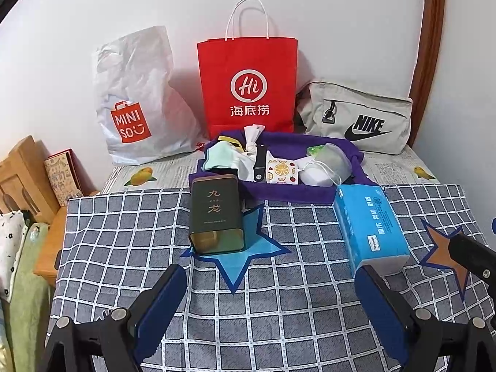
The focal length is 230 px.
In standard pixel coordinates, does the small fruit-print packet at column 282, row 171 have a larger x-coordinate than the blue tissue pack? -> No.
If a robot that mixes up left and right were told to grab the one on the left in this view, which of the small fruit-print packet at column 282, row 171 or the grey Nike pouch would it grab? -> The grey Nike pouch.
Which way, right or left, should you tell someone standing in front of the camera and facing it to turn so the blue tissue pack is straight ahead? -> Left.
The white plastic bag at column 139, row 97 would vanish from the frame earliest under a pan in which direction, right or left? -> Right.
